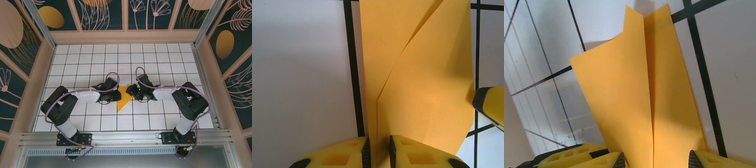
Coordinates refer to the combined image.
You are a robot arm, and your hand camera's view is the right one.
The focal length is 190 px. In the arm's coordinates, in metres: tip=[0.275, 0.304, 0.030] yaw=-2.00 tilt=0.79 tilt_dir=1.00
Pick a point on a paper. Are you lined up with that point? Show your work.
Paper: at (638, 93)
Spot straight below the gripper: (679, 144)
Gap right in the picture ≈ -0.029 m
Gap up in the picture ≈ 0.023 m
Picture right, in the arm's axes = (cos(yaw), sin(yaw)) = (cos(-2.00), sin(-2.00)) = (-0.416, -0.909)
Picture up, in the arm's axes = (-sin(yaw), cos(yaw)) = (0.909, -0.416)
Move = gap right · picture right + gap up · picture up = -0.029 · (-0.416, -0.909) + 0.023 · (0.909, -0.416) = (0.033, 0.017) m
Target = tip + move = (0.275, 0.304) + (0.033, 0.017) = (0.308, 0.321) m
Distance to move = √(0.033² + 0.017²) = 0.037 m
Lined up (within 0.02 m)? 0.037 ≥ 0.02, so no
